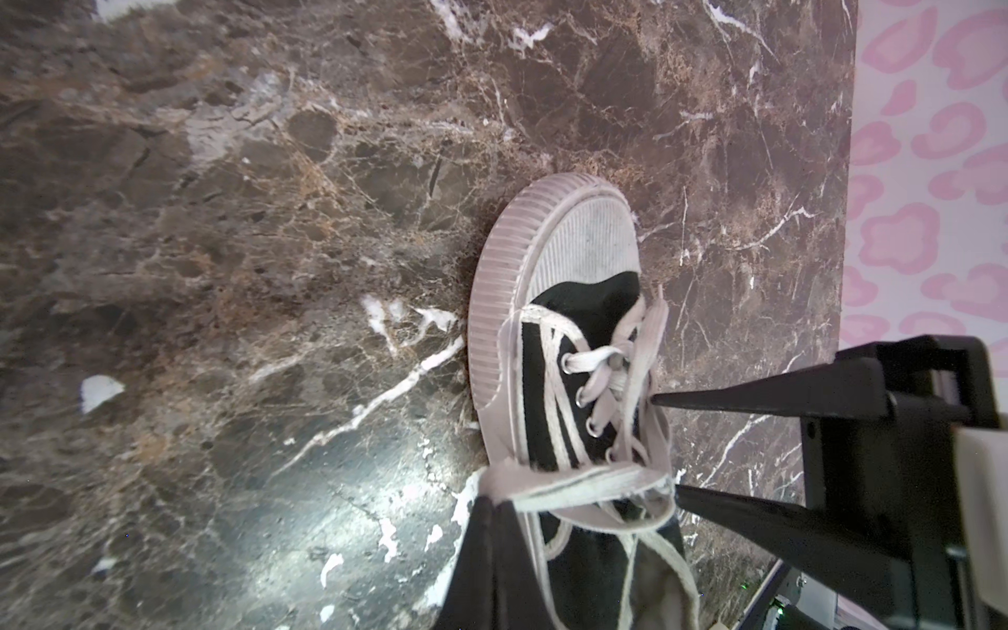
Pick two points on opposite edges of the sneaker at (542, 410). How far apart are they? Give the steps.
Actual span ≈ 8.3 cm
Edges: (479, 417), (649, 399)
Span in the image = sqrt((649 - 479)^2 + (417 - 399)^2) = 171 px
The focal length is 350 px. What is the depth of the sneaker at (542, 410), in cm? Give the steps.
Distance from the camera = focal length * actual span / span in the image = 350 * 8.3 / 171 = 17.0 cm
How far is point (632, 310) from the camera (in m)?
0.175
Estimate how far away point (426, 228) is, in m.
0.158
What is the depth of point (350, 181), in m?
0.140
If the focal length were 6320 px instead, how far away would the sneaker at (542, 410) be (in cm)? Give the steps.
Distance from the camera = focal length * actual span / span in the image = 6320 * 8.3 / 171 = 306.8 cm
